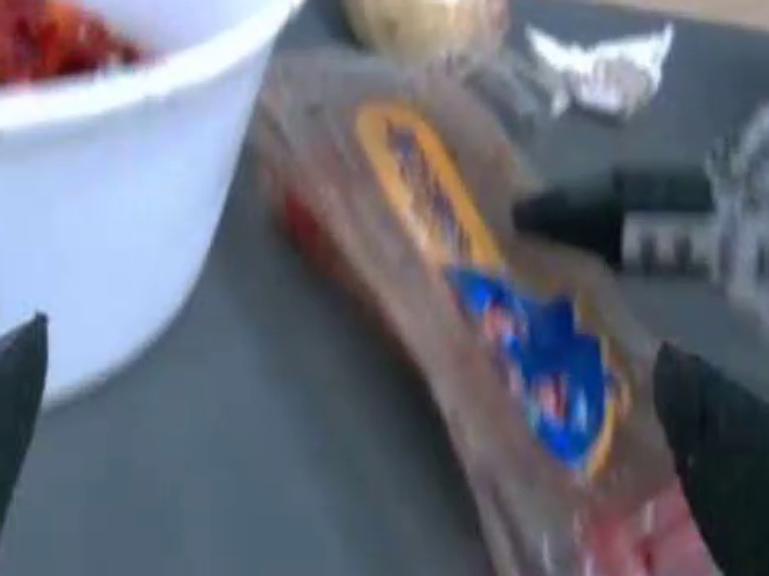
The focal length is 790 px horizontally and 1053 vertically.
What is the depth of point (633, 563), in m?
0.202
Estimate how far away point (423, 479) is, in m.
0.243
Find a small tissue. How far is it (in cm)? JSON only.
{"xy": [609, 78], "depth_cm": 40.9}
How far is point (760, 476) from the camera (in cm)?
10.0
